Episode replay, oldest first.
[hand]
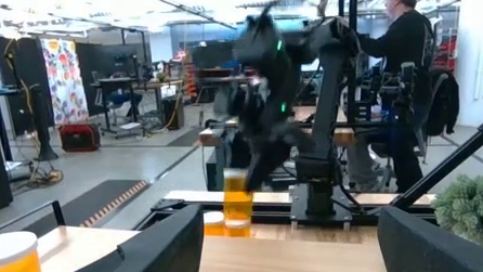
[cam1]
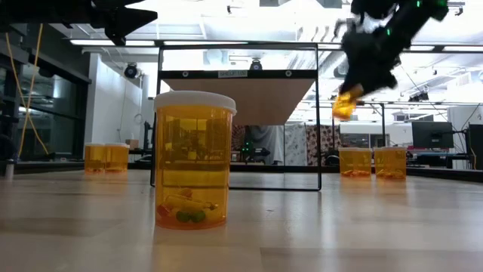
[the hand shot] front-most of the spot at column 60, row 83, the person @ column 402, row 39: the person @ column 402, row 39
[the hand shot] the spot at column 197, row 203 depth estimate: 84 cm
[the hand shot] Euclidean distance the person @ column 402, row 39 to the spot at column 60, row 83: 432 cm
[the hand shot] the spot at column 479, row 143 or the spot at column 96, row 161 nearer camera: the spot at column 479, row 143
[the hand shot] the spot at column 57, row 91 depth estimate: 473 cm
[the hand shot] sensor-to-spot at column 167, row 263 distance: 8 cm
